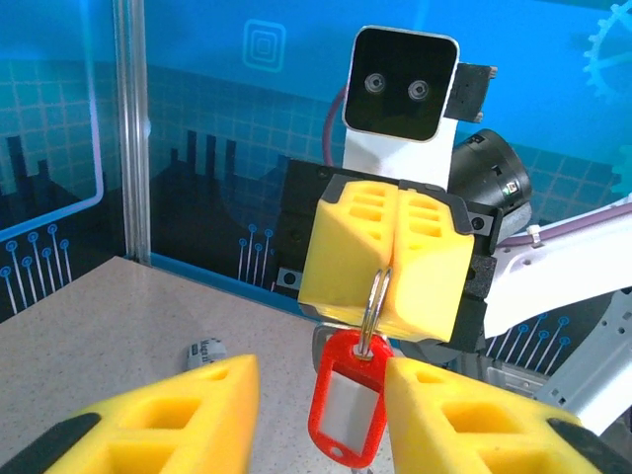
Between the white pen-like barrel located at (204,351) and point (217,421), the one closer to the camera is point (217,421).
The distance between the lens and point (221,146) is 74.6 cm.
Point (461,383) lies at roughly 7.5 cm from the camera.
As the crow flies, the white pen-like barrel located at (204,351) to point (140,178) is 41.7 cm.
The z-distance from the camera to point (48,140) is 62.3 cm.
